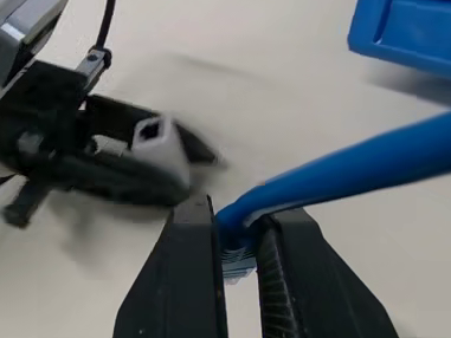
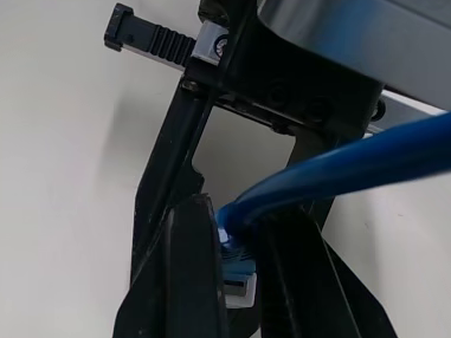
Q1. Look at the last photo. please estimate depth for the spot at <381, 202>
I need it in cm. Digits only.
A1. 21.4

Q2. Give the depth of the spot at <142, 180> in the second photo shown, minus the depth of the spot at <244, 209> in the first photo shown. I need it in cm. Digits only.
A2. 4.4

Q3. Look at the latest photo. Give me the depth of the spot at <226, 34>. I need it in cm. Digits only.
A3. 11.6

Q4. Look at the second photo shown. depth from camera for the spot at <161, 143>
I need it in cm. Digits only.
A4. 12.0

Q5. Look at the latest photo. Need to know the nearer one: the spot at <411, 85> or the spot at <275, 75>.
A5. spot at <411, 85>

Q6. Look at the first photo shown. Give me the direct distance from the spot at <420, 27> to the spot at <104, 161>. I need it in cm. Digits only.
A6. 14.5

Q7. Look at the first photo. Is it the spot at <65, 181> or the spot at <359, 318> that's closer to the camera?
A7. spot at <359, 318>

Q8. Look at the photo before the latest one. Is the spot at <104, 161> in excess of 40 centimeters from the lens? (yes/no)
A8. No

